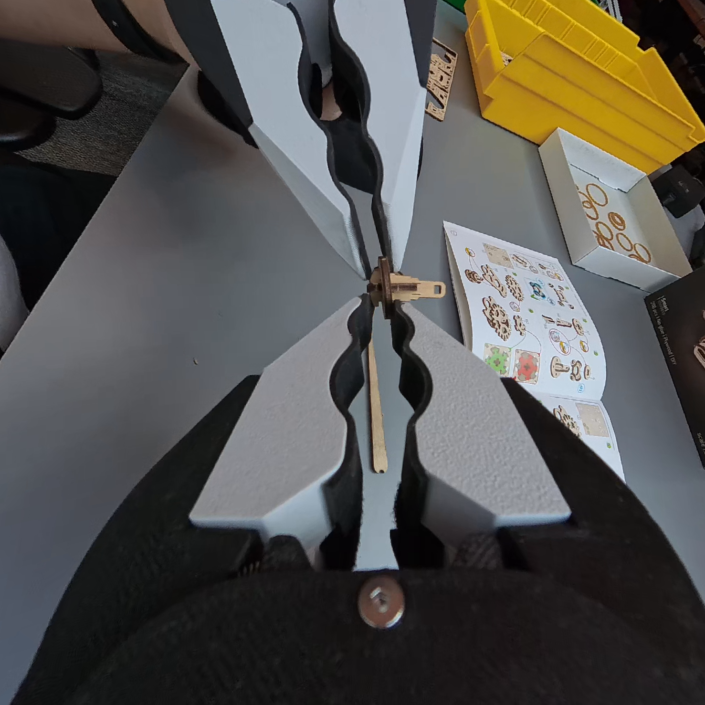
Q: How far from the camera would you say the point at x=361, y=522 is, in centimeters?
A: Depth: 21.0 cm.
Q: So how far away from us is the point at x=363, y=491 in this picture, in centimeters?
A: It's about 21.6 cm away.
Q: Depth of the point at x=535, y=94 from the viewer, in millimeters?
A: Close to 398 mm.
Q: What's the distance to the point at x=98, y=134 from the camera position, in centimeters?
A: Roughly 108.8 cm from the viewpoint.
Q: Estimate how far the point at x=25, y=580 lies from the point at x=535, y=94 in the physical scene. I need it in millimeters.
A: Best guess: 549 mm.
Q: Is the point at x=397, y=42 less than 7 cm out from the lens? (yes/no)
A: No
